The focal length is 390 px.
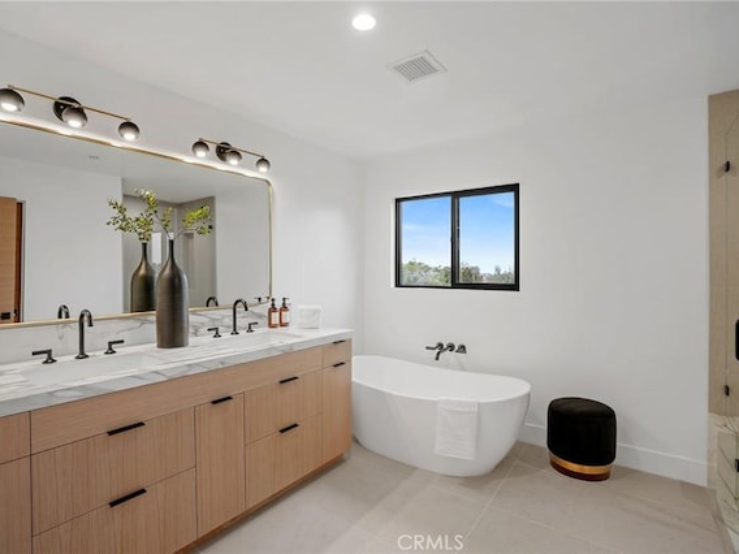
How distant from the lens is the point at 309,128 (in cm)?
310

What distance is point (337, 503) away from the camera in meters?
2.35

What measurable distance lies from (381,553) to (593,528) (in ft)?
3.86

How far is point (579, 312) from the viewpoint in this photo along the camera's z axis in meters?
3.03

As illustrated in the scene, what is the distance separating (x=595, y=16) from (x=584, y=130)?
1.35m

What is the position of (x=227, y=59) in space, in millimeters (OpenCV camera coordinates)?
(-761, -1161, 2061)

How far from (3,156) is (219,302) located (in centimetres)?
137

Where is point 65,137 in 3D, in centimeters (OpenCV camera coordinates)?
(-156, -72, 196)

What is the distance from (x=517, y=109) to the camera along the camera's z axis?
2835 millimetres

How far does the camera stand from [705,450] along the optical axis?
8.64 feet

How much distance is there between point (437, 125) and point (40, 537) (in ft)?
10.7

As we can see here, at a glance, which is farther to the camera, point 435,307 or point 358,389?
point 435,307

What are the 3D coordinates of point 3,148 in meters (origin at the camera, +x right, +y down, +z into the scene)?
(-1.72, -0.60, 1.77)

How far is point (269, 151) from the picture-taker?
306 cm

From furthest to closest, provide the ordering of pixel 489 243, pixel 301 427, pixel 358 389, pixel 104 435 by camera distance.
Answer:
pixel 489 243 → pixel 358 389 → pixel 301 427 → pixel 104 435

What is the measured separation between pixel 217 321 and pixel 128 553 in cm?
138

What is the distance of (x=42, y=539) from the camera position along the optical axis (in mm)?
1383

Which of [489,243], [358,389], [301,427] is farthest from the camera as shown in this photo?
[489,243]

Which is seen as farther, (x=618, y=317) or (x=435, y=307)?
(x=435, y=307)

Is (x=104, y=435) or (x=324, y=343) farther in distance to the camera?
(x=324, y=343)

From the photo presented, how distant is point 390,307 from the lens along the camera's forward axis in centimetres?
398

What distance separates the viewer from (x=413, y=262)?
3.99m

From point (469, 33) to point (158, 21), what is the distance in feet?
4.71
